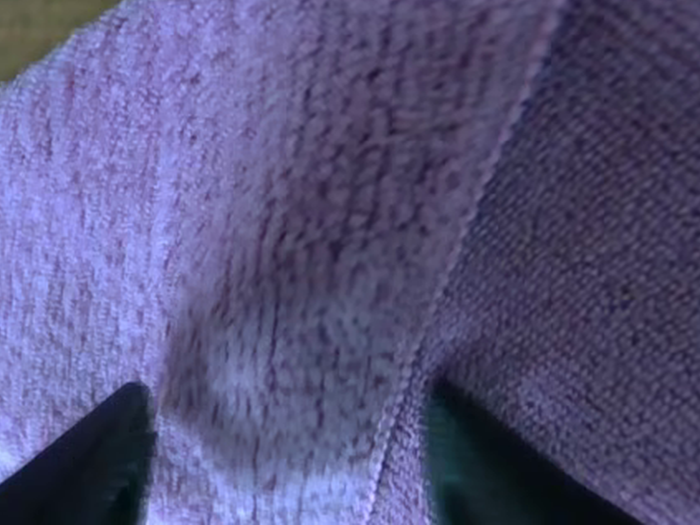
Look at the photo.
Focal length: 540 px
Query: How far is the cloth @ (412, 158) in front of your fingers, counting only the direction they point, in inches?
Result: 0.3 inches
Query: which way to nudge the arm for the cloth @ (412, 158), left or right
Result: right
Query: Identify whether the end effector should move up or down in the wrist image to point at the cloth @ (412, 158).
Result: up
